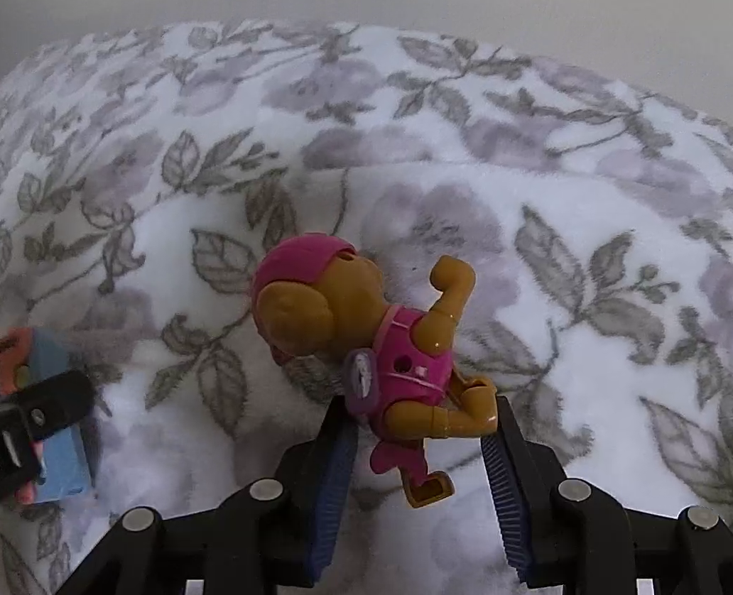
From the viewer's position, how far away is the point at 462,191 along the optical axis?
19.0 cm

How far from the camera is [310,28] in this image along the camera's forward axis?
30.3 cm

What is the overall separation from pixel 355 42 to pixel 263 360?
9.40 inches

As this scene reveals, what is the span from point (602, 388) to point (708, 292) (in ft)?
0.255

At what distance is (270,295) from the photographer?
10.6 cm

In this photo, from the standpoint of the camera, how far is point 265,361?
0.543 ft

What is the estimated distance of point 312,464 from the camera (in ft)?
0.295

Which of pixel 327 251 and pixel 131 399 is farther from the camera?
pixel 131 399

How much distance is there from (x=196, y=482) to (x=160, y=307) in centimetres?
8.1

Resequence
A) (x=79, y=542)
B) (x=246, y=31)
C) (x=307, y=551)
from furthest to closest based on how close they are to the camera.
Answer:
(x=246, y=31) > (x=79, y=542) > (x=307, y=551)

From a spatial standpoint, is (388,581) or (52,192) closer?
(388,581)

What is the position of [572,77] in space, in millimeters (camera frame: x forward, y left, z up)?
(240, -133, 147)

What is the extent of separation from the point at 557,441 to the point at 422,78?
22.1cm

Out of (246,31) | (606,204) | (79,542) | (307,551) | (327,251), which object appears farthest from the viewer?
(246,31)

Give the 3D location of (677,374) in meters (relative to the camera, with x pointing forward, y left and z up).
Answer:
(0.141, -0.123, -0.032)

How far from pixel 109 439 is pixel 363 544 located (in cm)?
11.0

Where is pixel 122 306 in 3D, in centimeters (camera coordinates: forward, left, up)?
(18.7, 11.8, -0.4)

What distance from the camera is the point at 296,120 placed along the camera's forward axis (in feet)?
0.785

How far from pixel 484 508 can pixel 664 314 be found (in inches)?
4.33

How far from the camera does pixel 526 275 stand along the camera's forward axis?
0.171 meters

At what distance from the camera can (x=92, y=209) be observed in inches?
8.91

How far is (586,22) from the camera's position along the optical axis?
227mm

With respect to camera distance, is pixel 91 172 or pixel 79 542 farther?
pixel 91 172
